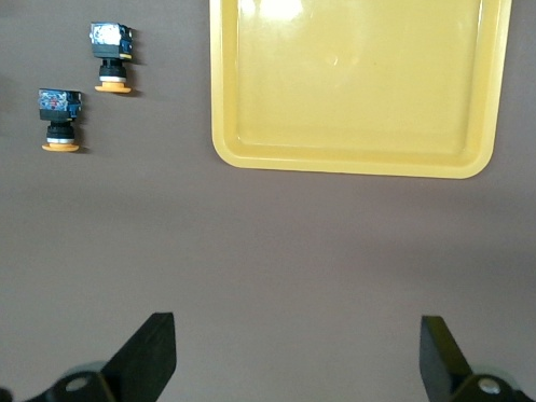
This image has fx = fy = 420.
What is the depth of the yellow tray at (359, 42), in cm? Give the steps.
True span ≈ 33.2 cm
Edge pixels: (212, 45), (503, 59)
Apparent span = √((503 - 212)² + (59 - 45)²) = 291 px
Distance = focal length · true span / apparent span = 420 · 33.2 / 291 = 47.9 cm
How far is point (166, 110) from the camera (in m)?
0.523
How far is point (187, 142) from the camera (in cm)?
53.1
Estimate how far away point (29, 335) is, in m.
0.604
